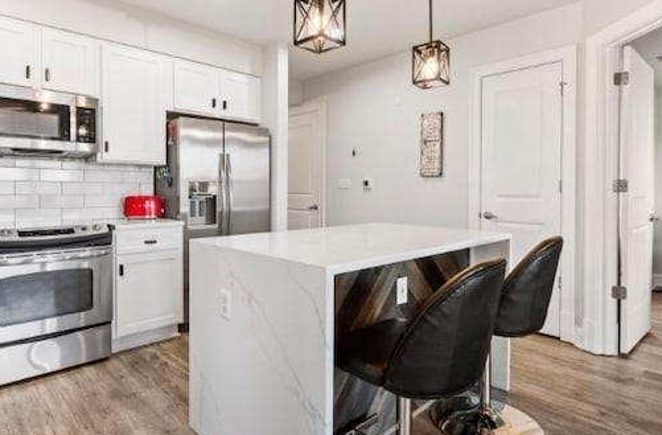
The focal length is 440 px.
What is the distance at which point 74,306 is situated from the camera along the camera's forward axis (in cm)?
274

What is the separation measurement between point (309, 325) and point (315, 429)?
335 millimetres

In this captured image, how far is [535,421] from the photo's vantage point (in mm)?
2289

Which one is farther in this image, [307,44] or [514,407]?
[514,407]

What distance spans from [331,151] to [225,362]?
363cm

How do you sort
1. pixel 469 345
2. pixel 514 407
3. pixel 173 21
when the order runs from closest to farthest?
pixel 469 345 → pixel 514 407 → pixel 173 21

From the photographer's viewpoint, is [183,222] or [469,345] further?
[183,222]

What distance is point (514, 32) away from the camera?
3647mm

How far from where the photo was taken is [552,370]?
294 cm

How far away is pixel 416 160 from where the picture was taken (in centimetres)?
433

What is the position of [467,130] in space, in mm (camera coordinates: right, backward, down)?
(1204, -3962, -783)

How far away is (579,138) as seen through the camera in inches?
132

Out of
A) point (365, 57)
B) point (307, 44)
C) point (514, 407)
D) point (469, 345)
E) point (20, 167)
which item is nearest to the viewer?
point (469, 345)

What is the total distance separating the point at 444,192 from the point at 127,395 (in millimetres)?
3064

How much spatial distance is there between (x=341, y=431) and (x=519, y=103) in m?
2.92

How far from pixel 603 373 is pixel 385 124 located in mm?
2807

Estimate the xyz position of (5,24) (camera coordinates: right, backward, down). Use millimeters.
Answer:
(-2121, -2647, -1259)

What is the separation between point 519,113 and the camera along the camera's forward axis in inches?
143

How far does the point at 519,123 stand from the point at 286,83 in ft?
6.90

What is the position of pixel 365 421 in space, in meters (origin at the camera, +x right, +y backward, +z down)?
(0.15, -2.08, 0.95)

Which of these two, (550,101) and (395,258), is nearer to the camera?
(395,258)

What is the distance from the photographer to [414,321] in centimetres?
134

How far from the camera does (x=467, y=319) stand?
1.39m
